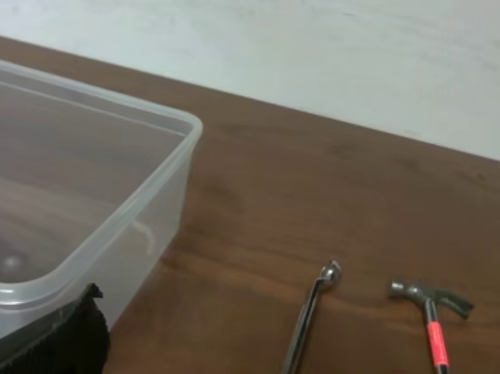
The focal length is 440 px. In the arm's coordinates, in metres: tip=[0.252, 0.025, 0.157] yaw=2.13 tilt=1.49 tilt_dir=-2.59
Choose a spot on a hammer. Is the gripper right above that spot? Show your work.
Hammer: at (421, 295)
Going straight down, the gripper lands: below the picture
Error right in the picture ≈ 0.117 m
Error up in the picture ≈ 0.196 m
Picture right, in the arm's axes = (cos(yaw), sin(yaw)) = (cos(2.13), sin(2.13)) = (-0.531, 0.848)
Picture up, in the arm's axes = (-sin(yaw), cos(yaw)) = (-0.848, -0.531)
Move = error right × picture right + error up × picture up = 0.117 × (-0.531, 0.848) + 0.196 × (-0.848, -0.531) = (-0.228, -0.005) m
Target = tip + move = (0.252, 0.025) + (-0.228, -0.005) = (0.024, 0.020) m
Length of the move = √((-0.228)² + (-0.005)²) = 0.228 m
Lined up (within 0.02 m)? 0.228 ≥ 0.02, so no
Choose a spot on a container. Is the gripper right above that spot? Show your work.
Container: at (37, 162)
Going straight down, the gripper lands: below the picture
Error right in the picture ≈ -0.200 m
Error up in the picture ≈ 0.237 m
Picture right, in the arm's axes = (cos(yaw), sin(yaw)) = (cos(2.13), sin(2.13)) = (-0.531, 0.848)
Picture up, in the arm's axes = (-sin(yaw), cos(yaw)) = (-0.848, -0.531)
Move = error right × picture right + error up × picture up = -0.200 × (-0.531, 0.848) + 0.237 × (-0.848, -0.531) = (-0.095, -0.295) m
Target = tip + move = (0.252, 0.025) + (-0.095, -0.295) = (0.157, -0.270) m
Length of the move = √((-0.095)² + (-0.295)²) = 0.310 m
Lined up (within 0.02 m)? 0.310 ≥ 0.02, so no
